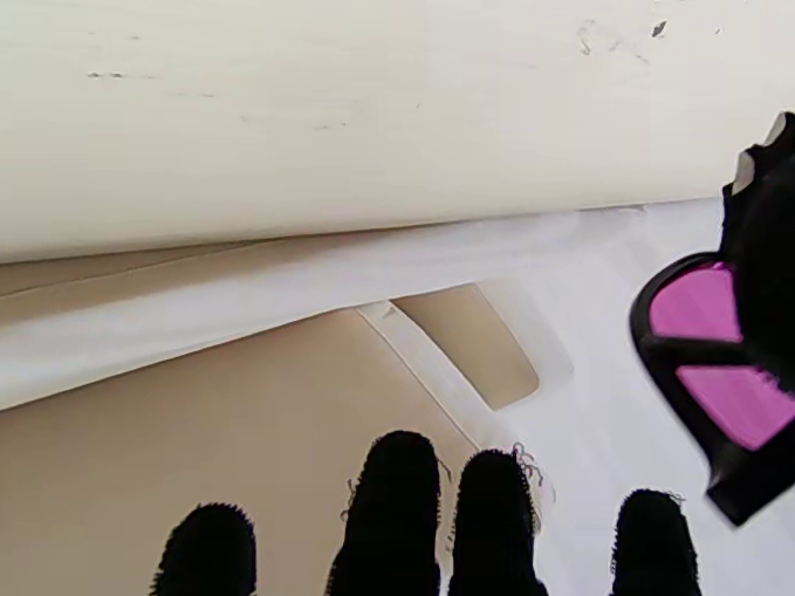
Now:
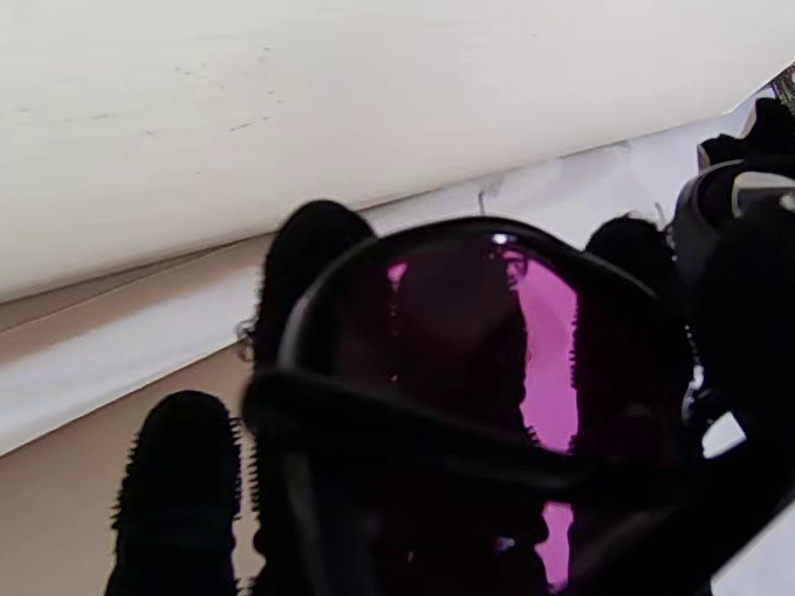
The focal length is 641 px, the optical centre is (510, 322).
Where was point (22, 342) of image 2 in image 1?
[73, 297]
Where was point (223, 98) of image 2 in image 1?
[315, 99]
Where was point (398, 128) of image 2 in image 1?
[451, 155]
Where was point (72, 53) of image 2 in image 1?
[208, 34]
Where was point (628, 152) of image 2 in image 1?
[642, 215]
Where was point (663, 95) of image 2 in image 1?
[682, 167]
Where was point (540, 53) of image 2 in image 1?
[588, 108]
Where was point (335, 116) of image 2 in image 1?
[402, 133]
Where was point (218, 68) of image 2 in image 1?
[320, 71]
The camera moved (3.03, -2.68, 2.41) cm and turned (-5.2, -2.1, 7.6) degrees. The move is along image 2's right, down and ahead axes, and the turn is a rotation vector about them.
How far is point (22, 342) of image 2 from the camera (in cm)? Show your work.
In image 1: (73, 297)
Lens distortion: small
Without the rotation = (73, 297) rotated by (5.2, 2.1, -7.6) degrees = (102, 295)
Parallax in x = 102 − 22 = 80 px
Pixels from centre = 102 − 510 = -408 px
Depth = (focal length × move right − pixels from centre × move ahead) ÷ parallax = (641 × 3.03 − (-408) × 2.41) ÷ 80 = (1942.23 − (-983.28)) ÷ 80 = 2925.51 ÷ 80 = 36.6 cm
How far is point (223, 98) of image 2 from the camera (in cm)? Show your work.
In image 1: (315, 99)
Lens distortion: small
Without the rotation = (315, 99) rotated by (5.2, 2.1, -7.6) degrees = (302, 62)
Parallax in x = 302 − 223 = 79 px
Pixels from centre = 302 − 510 = -208 px
Depth = (focal length × move right − pixels from centre × move ahead) ÷ parallax = (641 × 3.03 − (-208) × 2.41) ÷ 79 = (1942.23 − (-501.28)) ÷ 79 = 2443.51 ÷ 79 = 30.9 cm
